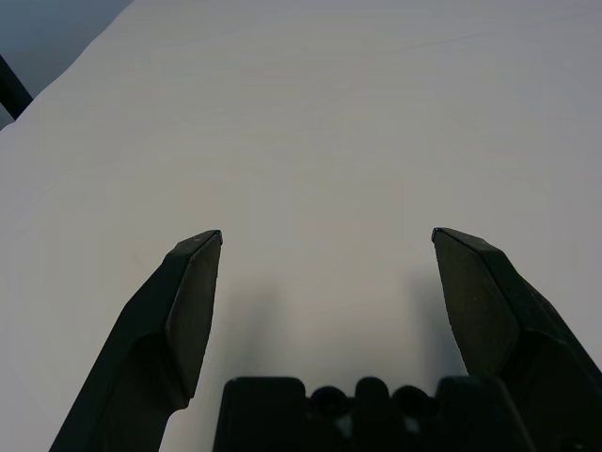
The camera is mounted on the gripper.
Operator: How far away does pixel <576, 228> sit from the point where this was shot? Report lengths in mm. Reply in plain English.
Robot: Roughly 159 millimetres from the viewpoint.
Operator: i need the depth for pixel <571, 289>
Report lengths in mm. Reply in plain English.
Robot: Depth: 139 millimetres.
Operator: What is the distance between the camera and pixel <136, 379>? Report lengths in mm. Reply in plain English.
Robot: I'd estimate 71 millimetres.
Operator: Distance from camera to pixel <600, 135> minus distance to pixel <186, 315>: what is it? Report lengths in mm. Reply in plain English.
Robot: It's 111 millimetres deeper.
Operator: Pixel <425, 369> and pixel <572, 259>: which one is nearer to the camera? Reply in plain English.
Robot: Pixel <425, 369> is closer to the camera.
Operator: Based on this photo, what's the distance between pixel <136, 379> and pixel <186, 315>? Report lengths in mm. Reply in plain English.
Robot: About 19 millimetres, straight-line.
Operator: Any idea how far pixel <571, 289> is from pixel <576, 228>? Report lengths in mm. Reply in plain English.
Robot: My estimate is 34 millimetres.
